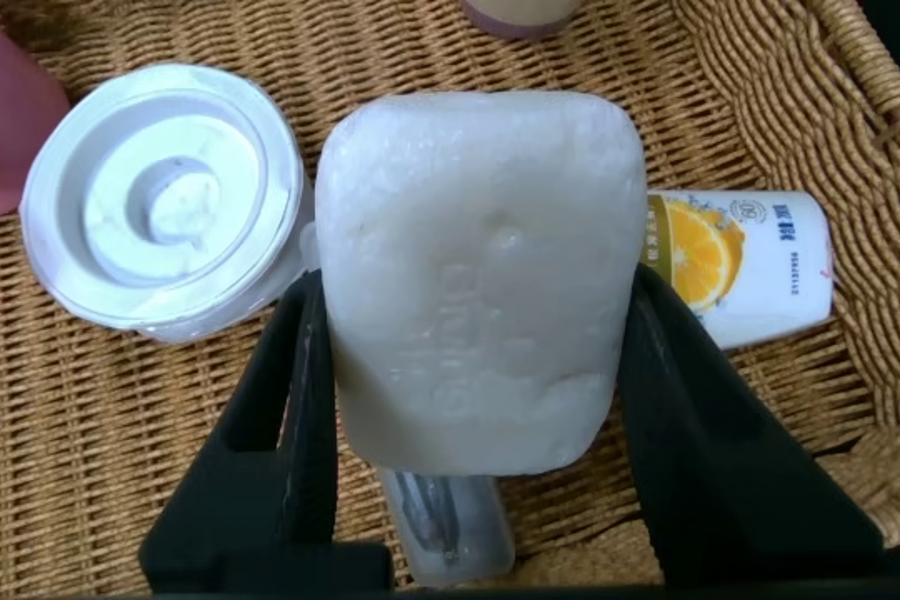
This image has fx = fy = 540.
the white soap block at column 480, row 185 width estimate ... 6 cm
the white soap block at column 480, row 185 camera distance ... 10 cm
